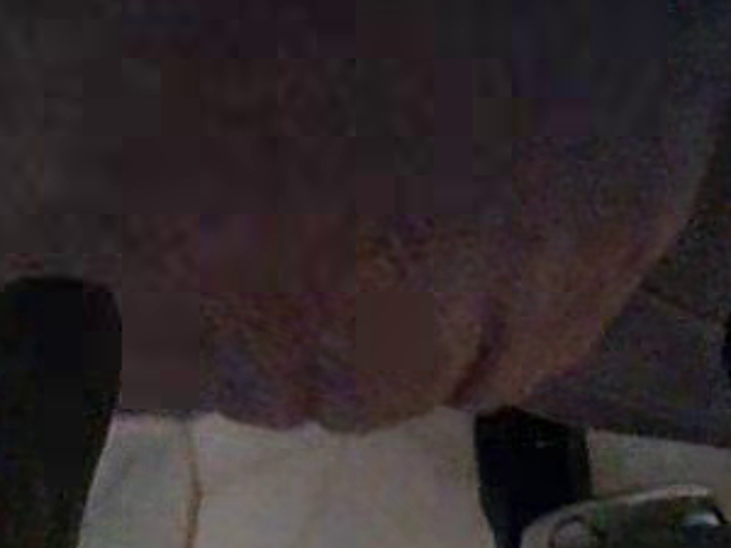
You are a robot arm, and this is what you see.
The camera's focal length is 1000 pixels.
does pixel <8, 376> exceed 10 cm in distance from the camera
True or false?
false
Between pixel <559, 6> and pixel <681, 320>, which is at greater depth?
pixel <681, 320>
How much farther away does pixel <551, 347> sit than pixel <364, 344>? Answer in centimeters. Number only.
2.4
